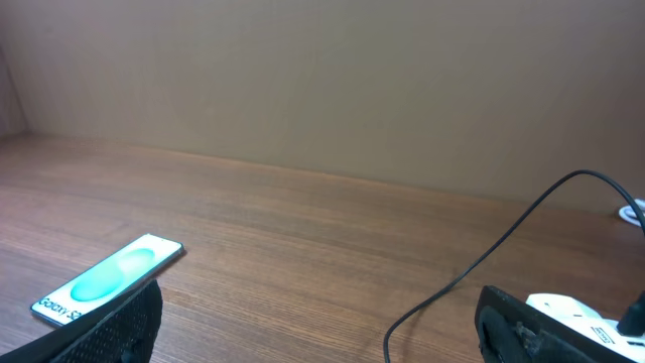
Q1. Gripper needs to go left or right to reach the phone?
A1. left

Q2. How far ahead of the fingertips is the phone, measured along the gripper's pointing direction, in mm? Roughly is fine. Digits only.
A2. 218

